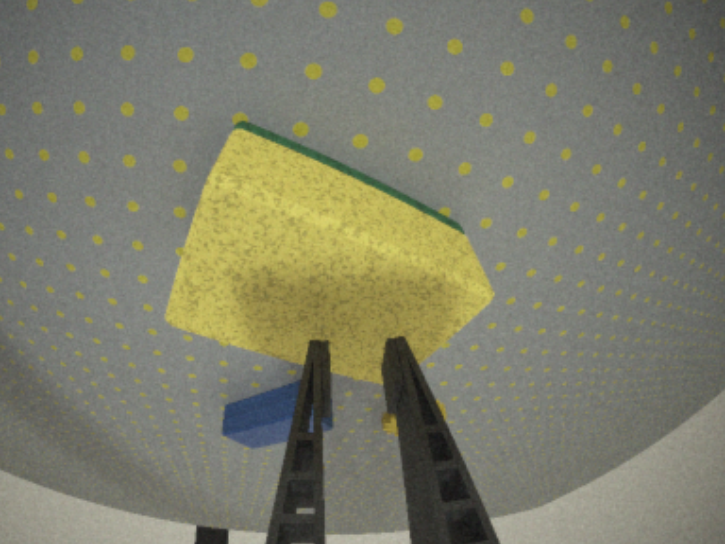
Looking through the camera, the sponge at (320, 259) is about 8.7 cm away.
Weighing point (255, 339) against the block at (265, 418) for camera distance, the nearer is point (255, 339).
Between point (127, 340) and point (12, 221), the more distant from the lens is point (127, 340).
By my estimate, point (495, 405) is 24.3 cm from the camera.
